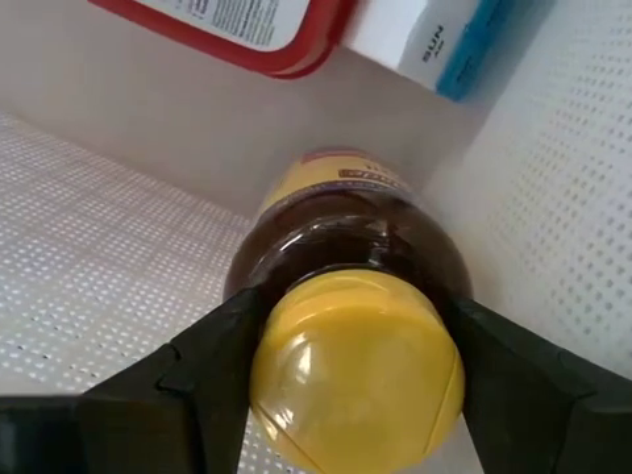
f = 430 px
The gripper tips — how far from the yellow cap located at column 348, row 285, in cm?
~2.8 centimeters

